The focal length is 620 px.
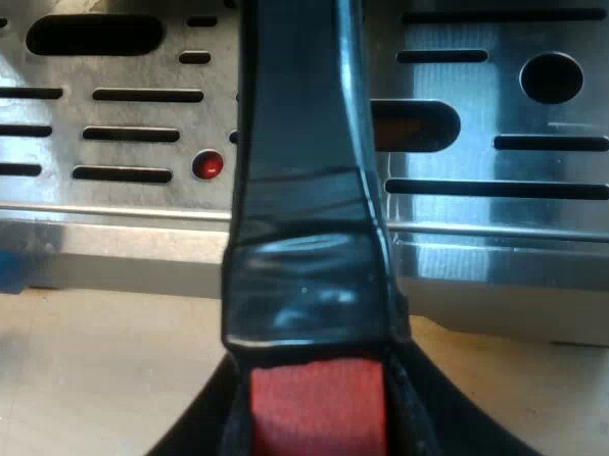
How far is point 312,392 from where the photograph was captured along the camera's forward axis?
0.09 metres

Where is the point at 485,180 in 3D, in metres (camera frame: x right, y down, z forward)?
(0.056, -0.015, 0.193)

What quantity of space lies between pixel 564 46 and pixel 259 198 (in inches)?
5.98

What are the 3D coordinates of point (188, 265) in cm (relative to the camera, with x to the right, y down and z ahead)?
(-3.9, 1.3, 21.0)

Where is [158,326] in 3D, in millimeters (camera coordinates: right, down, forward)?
(-60, 41, 256)

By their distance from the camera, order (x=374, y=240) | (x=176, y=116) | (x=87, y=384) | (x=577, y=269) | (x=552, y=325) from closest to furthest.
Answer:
(x=374, y=240) < (x=577, y=269) < (x=552, y=325) < (x=176, y=116) < (x=87, y=384)

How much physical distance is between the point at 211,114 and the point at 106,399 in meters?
0.12

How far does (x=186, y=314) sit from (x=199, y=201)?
0.216 feet

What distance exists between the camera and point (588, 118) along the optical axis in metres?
0.19

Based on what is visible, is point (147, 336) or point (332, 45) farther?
point (147, 336)

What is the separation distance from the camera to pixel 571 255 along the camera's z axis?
0.595 feet

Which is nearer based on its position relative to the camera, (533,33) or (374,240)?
(374,240)

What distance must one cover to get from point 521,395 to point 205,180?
0.440ft

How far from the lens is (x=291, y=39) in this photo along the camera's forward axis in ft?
0.33

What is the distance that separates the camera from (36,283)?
24.1 centimetres

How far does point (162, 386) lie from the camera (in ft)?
0.81

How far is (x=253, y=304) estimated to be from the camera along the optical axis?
89mm

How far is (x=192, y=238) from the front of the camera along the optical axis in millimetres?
206

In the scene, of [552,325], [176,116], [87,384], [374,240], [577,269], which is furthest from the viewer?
[87,384]

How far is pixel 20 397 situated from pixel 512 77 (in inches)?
8.81

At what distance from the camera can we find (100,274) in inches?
8.91

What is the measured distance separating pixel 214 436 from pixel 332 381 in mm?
18

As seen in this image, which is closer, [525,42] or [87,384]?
[525,42]
